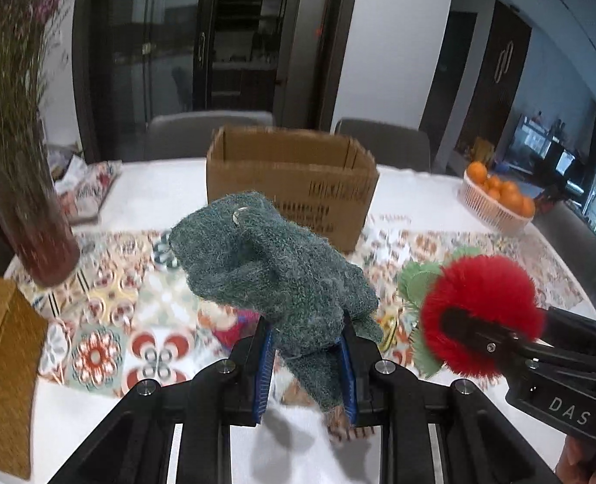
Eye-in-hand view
Which has the larger depth value, the point at column 246, row 145 or the point at column 289, row 350? Reply in plain English. Of the point at column 246, row 145 and the point at column 289, row 350, the one farther from the camera is the point at column 246, row 145.
Estimate, in the real 3D scene, the distance from the point at column 289, row 350 to the point at column 435, row 116. Reply in plain English. Taking depth into account, the point at column 289, row 350 and the point at column 435, row 116 are 3.295 m apart.
distance from camera to the point at column 312, row 382? Reply in plain English. The z-distance from the camera to the point at column 312, row 382 is 0.099 m.
checking depth order, the point at column 332, row 59 or the point at column 330, row 164 nearer the camera? Reply in plain English. Comparing the point at column 332, row 59 with the point at column 330, row 164, the nearer to the camera is the point at column 330, row 164.
camera to the point at column 424, row 464 distance pls
Reply in plain English. From where the picture was taken, the point at column 424, row 464 is about 0.039 m away.
What's the depth of the point at column 435, row 116 in this frame? Reply in plain English. The depth at the point at column 435, row 116 is 2.552 m.
